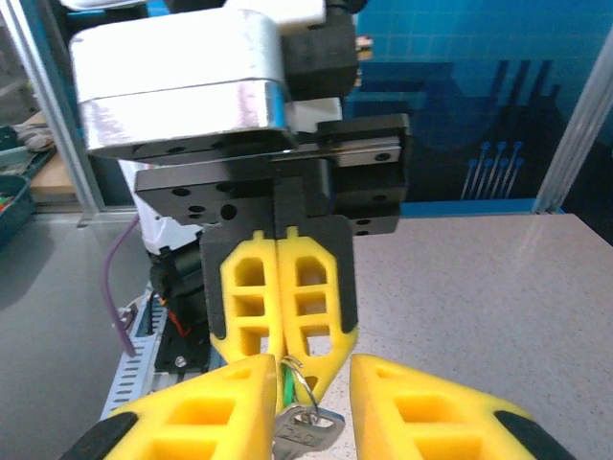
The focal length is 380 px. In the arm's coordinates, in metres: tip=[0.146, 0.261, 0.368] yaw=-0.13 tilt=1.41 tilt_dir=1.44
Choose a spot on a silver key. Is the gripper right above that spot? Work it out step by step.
Silver key: pixel (299, 436)
Going straight down, the gripper lands at: (306, 457)
Error right in the image ≈ -0.003 m
Error up in the image ≈ 0.005 m
Image right, in the arm's axes = (cos(yaw), sin(yaw)) = (cos(-0.13), sin(-0.13)) = (0.992, -0.130)
Image up, in the arm's axes = (-sin(yaw), cos(yaw)) = (0.130, 0.992)
Move = error right * image right + error up * image up = -0.003 * (0.992, -0.130) + 0.005 * (0.130, 0.992) = (-0.002, 0.005) m
Goal = tip + move = (0.146, 0.261) + (-0.002, 0.005) = (0.144, 0.266) m
Distance to move = sqrt((-0.002)^2 + 0.005^2) = 0.005 m
Lined up (within 0.02 m)? 0.005 < 0.02, so yes
